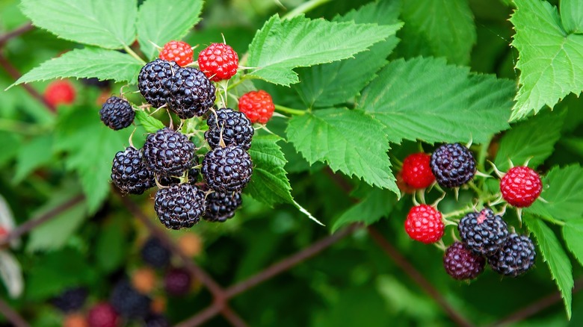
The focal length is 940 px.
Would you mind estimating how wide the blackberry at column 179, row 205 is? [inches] 0.5 inches
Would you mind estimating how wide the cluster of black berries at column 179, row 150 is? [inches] 1.6 inches
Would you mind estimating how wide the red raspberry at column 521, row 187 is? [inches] 0.5 inches
